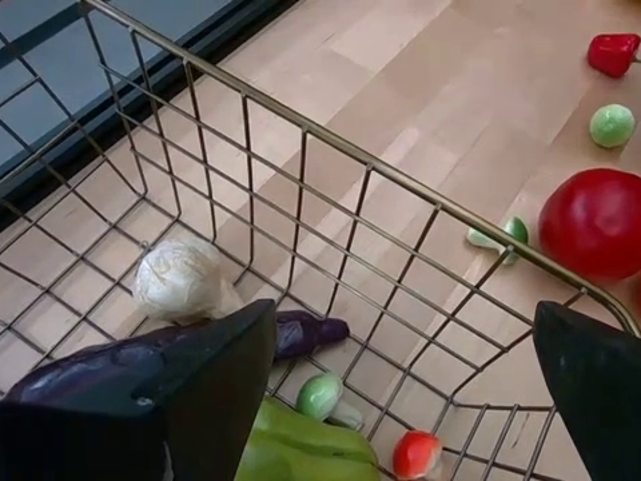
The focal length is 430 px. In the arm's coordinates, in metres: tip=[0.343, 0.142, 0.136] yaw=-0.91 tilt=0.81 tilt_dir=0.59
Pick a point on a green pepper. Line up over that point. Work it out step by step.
Green pepper: at (305, 452)
Spot straight below the gripper: (367, 396)
Offset right in the picture ~ -0.030 m
Offset up in the picture ~ -0.030 m
Picture right, in the arm's axes = (cos(yaw), sin(yaw)) = (cos(-0.91), sin(-0.91)) = (0.614, -0.790)
Picture up, in the arm's axes = (-sin(yaw), cos(yaw)) = (0.790, 0.614)
Move = offset right * picture right + offset up * picture up = -0.030 * (0.614, -0.790) + (-0.030) * (0.790, 0.614) = (-0.042, 0.005) m
New position = tip + move = (0.343, 0.142) + (-0.042, 0.005) = (0.301, 0.147) m
Length of the move = sqrt((-0.042)**2 + 0.005**2) = 0.042 m
Lined up to begin with (within 0.02 m)? 0.042 >= 0.02, so no
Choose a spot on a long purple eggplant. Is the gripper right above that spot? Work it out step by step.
Long purple eggplant: at (299, 329)
Spot straight below the gripper: (367, 396)
Offset right in the picture ~ -0.037 m
Offset up in the picture ~ 0.029 m
Picture right, in the arm's axes = (cos(yaw), sin(yaw)) = (cos(-0.91), sin(-0.91)) = (0.614, -0.790)
Picture up, in the arm's axes = (-sin(yaw), cos(yaw)) = (0.790, 0.614)
Move = offset right * picture right + offset up * picture up = -0.037 * (0.614, -0.790) + 0.029 * (0.790, 0.614) = (0.000, 0.047) m
New position = tip + move = (0.343, 0.142) + (0.000, 0.047) = (0.343, 0.189) m
Length of the move = sqrt(0.000**2 + 0.047**2) = 0.047 m
Lined up (within 0.02 m)? 0.047 >= 0.02, so no
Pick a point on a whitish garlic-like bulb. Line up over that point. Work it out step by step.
Whitish garlic-like bulb: at (180, 279)
Spot straight below the gripper: (367, 396)
Offset right in the picture ~ -0.097 m
Offset up in the picture ~ 0.049 m
Picture right, in the arm's axes = (cos(yaw), sin(yaw)) = (cos(-0.91), sin(-0.91)) = (0.614, -0.790)
Picture up, in the arm's axes = (-sin(yaw), cos(yaw)) = (0.790, 0.614)
Move = offset right * picture right + offset up * picture up = -0.097 * (0.614, -0.790) + 0.049 * (0.790, 0.614) = (-0.021, 0.107) m
New position = tip + move = (0.343, 0.142) + (-0.021, 0.107) = (0.322, 0.249) m
Length of the move = sqrt((-0.021)**2 + 0.107**2) = 0.109 m
Lined up to begin with (within 0.02 m)? 0.109 >= 0.02, so no
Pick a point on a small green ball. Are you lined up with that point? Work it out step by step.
Small green ball: at (612, 126)
Spot straight below the gripper: (367, 396)
Offset right in the picture ~ 0.178 m
Offset up in the picture ~ 0.187 m
Picture right, in the arm's axes = (cos(yaw), sin(yaw)) = (cos(-0.91), sin(-0.91)) = (0.614, -0.790)
Picture up, in the arm's axes = (-sin(yaw), cos(yaw)) = (0.790, 0.614)
Move = offset right * picture right + offset up * picture up = 0.178 * (0.614, -0.790) + 0.187 * (0.790, 0.614) = (0.257, -0.026) m
New position = tip + move = (0.343, 0.142) + (0.257, -0.026) = (0.600, 0.116) m
Length of the move = sqrt(0.257**2 + (-0.026)**2) = 0.258 m
Lined up (within 0.02 m)? 0.258 >= 0.02, so no
